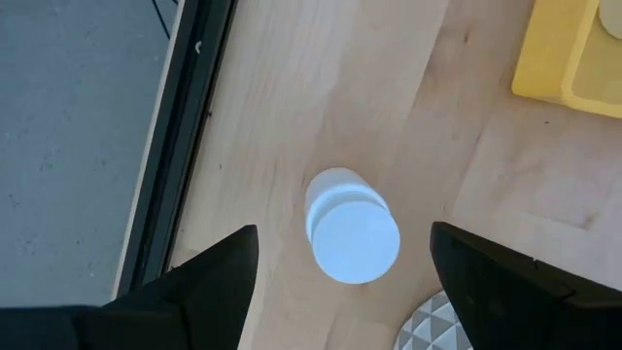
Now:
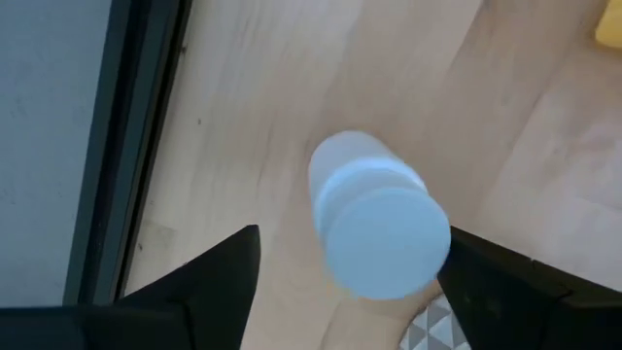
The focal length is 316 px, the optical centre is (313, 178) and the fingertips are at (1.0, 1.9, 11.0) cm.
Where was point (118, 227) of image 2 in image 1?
[158, 250]
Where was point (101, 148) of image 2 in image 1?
[150, 188]
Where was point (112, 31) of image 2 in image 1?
[163, 105]
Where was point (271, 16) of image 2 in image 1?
[273, 84]
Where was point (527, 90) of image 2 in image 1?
[469, 131]
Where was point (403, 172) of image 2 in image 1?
[373, 196]
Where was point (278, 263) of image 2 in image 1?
[284, 277]
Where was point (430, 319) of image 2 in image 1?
[414, 324]
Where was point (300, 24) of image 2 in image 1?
[295, 88]
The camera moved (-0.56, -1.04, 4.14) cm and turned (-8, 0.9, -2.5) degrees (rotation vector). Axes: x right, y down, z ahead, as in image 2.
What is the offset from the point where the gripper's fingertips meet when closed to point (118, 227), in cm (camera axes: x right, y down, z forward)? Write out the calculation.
Same point in image 1: (158, 250)
Lens distortion: small
With the camera's turn undone = (158, 250) rotated by (8, -0.9, 2.5) degrees = (153, 198)
Shift in x = 153 − 118 = 35 px
Pixels from centre = 153 − 313 = -160 px
Depth = (focal length × move right − pixels from centre × move ahead) / shift = (316 × (-0.56) − (-160) × 4.14) / 35 = (-176.96 − (-662.4)) / 35 = 485.44 / 35 = 13.9 cm
Right of the camera = (x − centre x) × depth / focal length = (118 − 313) × 13.9 / 316 = -8.6 cm
Down from the camera = (y − centre y) × depth / focal length = (227 − 178) × 13.9 / 316 = 2.2 cm
Offset = (right, down, depth) − fingertips = (-8.6, 2.2, 13.9) − (1.0, 1.9, 11.0) = (-9.6, 0.3, 2.9) cm
Between the fingers? no
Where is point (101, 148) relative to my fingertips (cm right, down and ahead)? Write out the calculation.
Same point in image 1: (150, 188)
Lens distortion: small
With the camera's turn undone = (150, 188) rotated by (8, -0.9, 2.5) degrees = (143, 136)
Shift in x = 143 − 101 = 42 px
Pixels from centre = 143 − 313 = -170 px
Depth = (focal length × move right − pixels from centre × move ahead) / shift = (316 × (-0.56) − (-170) × 4.14) / 42 = (-176.96 − (-703.8)) / 42 = 526.84 / 42 = 12.5 cm
Right of the camera = (x − centre x) × depth / focal length = (101 − 313) × 12.5 / 316 = -8.4 cm
Down from the camera = (y − centre y) × depth / focal length = (148 − 178) × 12.5 / 316 = -1.2 cm
Offset = (right, down, depth) − fingertips = (-8.4, -1.2, 12.5) − (1.0, 1.9, 11.0) = (-9.4, -3.1, 1.5) cm
Between the fingers? no
